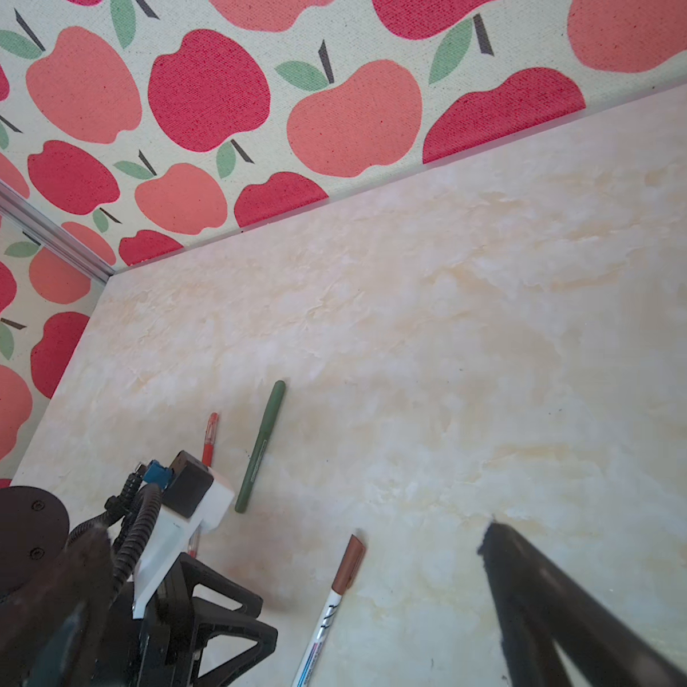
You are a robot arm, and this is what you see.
[request] In order to align with the green pen near column 260, row 445, should the arm translate left or right?
[reply] left
[request] The red pen near column 209, row 439 on the left side of the tool? Answer yes or no.
[reply] yes
[request] Project the fingertip-to-green pen near column 260, row 445 vector onto the approach axis: how long is it in m? Digits only.
[reply] 0.266
[request] How far forward along the approach axis does the red pen near column 209, row 439 sit relative to the gripper's fingertips in m? Digits only.
[reply] 0.306
